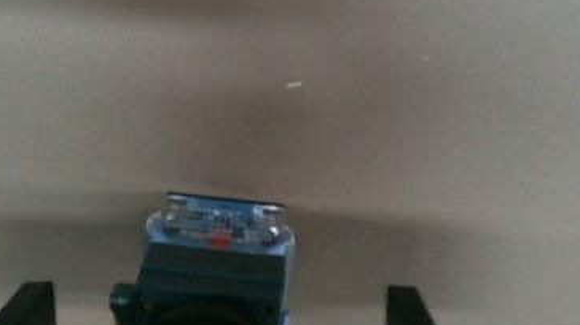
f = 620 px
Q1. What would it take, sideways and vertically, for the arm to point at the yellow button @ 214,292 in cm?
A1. left by 0.1 centimeters, up by 1.9 centimeters

